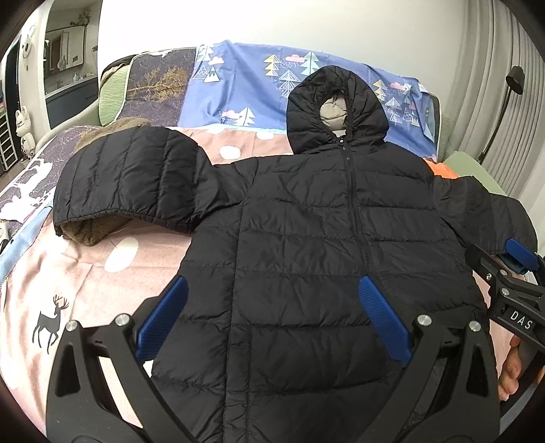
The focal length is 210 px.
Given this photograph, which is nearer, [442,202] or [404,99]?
[442,202]

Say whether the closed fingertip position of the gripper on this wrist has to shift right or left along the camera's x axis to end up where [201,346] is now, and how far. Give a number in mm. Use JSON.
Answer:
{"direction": "left", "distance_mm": 67}

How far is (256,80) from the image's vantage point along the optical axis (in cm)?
87.8

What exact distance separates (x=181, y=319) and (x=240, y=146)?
60.1 centimetres

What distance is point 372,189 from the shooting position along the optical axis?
34.4 cm

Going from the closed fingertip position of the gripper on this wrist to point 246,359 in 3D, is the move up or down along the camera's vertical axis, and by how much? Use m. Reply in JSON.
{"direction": "down", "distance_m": 0.097}

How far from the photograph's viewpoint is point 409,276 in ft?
0.788

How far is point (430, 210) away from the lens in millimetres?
327

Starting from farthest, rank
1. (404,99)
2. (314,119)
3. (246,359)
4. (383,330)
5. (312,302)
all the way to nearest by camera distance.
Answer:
(404,99)
(314,119)
(312,302)
(246,359)
(383,330)

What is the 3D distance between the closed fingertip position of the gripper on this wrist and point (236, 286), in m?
0.104

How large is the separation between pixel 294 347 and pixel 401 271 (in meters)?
0.188

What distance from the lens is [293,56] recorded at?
2.777 ft

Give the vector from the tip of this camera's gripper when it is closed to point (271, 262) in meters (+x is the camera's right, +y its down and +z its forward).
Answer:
(0.000, 0.021, 0.114)

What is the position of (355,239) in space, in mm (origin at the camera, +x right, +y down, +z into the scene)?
(127, 35, 303)

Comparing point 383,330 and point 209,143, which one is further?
point 209,143

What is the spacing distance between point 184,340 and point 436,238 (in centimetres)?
41.1

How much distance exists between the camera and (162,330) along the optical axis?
0.248 ft

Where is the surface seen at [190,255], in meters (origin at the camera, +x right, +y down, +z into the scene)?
(-0.099, 0.048, 0.239)

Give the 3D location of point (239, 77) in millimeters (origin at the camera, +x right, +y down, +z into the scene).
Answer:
(-163, -692, 872)

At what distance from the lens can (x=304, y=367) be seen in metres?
0.155

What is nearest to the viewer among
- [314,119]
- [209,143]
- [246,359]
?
[246,359]

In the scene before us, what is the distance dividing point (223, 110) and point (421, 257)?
38.22 inches

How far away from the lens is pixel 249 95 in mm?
902

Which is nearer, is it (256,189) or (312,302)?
(312,302)

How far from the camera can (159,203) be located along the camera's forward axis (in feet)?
0.804

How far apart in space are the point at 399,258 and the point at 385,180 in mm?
152

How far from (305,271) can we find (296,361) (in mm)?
107
